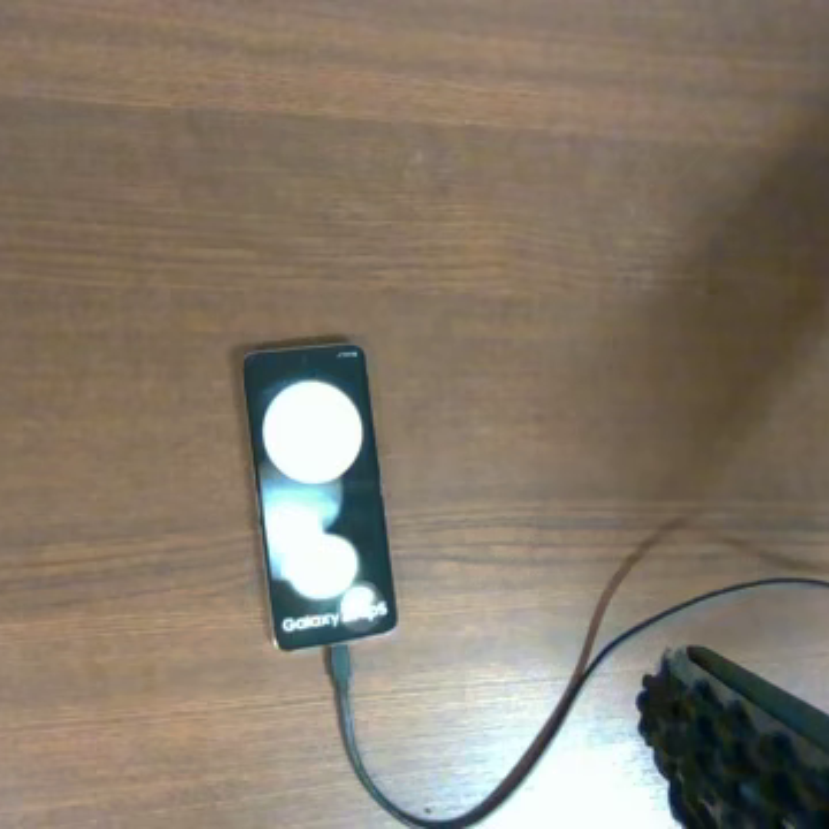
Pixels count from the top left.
Query: Report the distance the phone at (314, 452) lies ahead of the fingertips along the gripper's heading. Roughly is fine. Use a full sentence.
Result: Projected onto the approach axis, the distance from the fingertips to the phone at (314, 452) comes to 30 centimetres.
